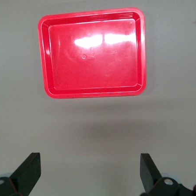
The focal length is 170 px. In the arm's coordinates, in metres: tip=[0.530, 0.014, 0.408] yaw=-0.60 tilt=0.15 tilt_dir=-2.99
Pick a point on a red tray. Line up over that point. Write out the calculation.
Red tray: pixel (93, 52)
Spot straight below the gripper: (111, 88)
Error right in the picture ≈ -0.058 m
Error up in the picture ≈ 0.119 m
Picture right, in the arm's axes = (cos(yaw), sin(yaw)) = (cos(-0.60), sin(-0.60)) = (0.825, -0.565)
Picture up, in the arm's axes = (-sin(yaw), cos(yaw)) = (0.565, 0.825)
Move = error right × picture right + error up × picture up = -0.058 × (0.825, -0.565) + 0.119 × (0.565, 0.825) = (0.019, 0.131) m
Target = tip + move = (0.530, 0.014) + (0.019, 0.131) = (0.549, 0.145) m
Distance to move = √(0.019² + 0.131²) = 0.132 m
Lined up already (within 0.02 m)? 0.132 ≥ 0.02, so no
